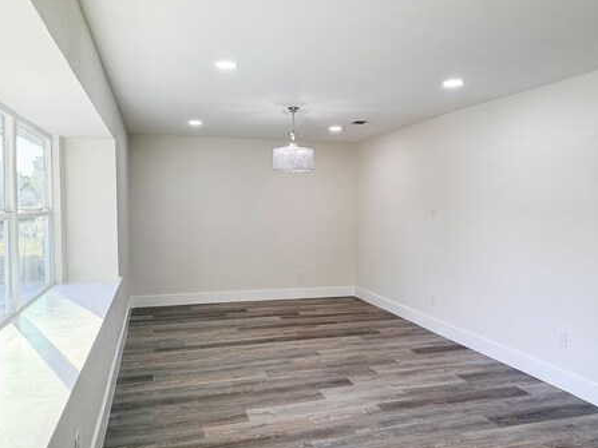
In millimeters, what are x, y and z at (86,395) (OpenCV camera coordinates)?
(-997, 803, 2093)

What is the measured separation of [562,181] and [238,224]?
4.10 m

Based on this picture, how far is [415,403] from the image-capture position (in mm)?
3173

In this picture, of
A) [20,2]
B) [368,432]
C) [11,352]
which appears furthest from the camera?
[368,432]

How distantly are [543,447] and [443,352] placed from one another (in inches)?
65.0

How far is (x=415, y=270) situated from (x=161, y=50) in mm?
3750

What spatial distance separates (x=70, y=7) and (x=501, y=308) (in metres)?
3.84

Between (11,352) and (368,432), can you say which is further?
(368,432)

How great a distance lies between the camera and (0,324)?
2304 millimetres

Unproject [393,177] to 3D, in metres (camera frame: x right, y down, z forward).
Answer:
(1.20, -0.59, 5.66)

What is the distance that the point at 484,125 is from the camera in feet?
13.4

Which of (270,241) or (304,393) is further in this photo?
(270,241)

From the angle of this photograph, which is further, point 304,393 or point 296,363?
point 296,363

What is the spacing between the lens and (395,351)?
169 inches

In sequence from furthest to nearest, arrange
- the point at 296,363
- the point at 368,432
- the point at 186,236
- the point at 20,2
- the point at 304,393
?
the point at 186,236, the point at 296,363, the point at 304,393, the point at 368,432, the point at 20,2

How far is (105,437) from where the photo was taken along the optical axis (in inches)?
105

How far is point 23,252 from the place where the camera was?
2.78m

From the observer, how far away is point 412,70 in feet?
10.1

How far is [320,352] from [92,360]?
95.7 inches

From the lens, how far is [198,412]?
3.02 m

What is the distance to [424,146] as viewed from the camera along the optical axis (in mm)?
4985

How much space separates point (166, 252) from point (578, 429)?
4.86 m

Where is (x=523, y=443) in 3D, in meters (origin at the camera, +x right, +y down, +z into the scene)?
(1.32, 1.29, 2.65)
